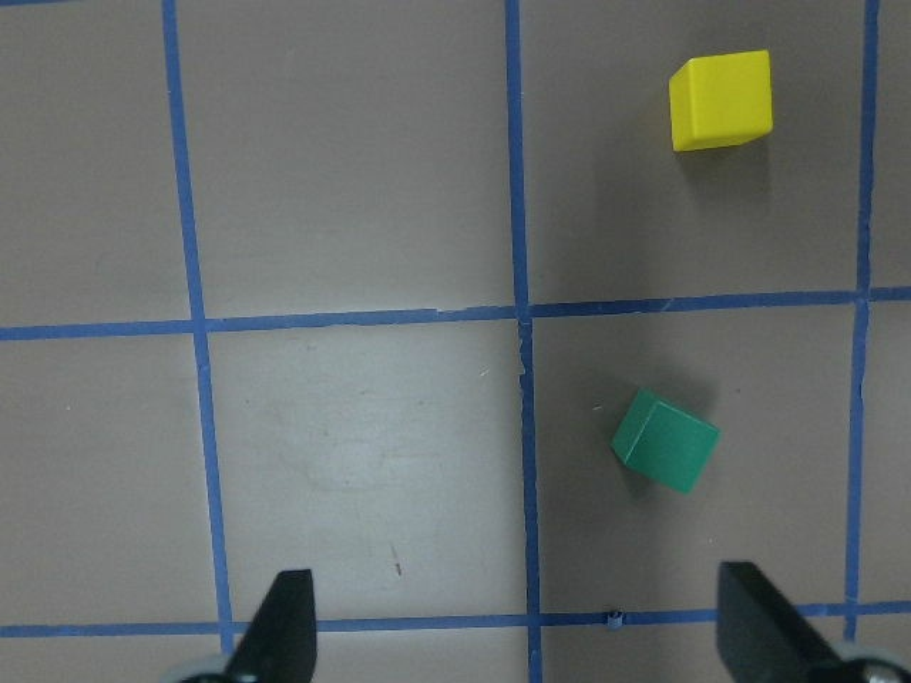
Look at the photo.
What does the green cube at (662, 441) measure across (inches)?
2.4in
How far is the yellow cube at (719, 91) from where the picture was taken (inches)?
16.2in
